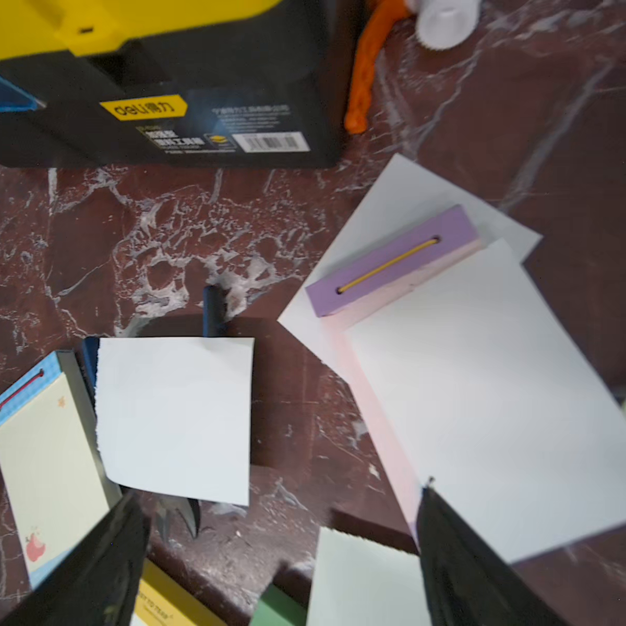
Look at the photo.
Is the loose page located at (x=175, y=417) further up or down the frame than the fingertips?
Up.
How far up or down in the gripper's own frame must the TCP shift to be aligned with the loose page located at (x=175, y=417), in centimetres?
Down 7.3 centimetres.
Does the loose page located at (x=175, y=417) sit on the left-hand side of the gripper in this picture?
Yes.
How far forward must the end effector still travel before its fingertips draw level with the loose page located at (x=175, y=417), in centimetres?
11.2 centimetres.
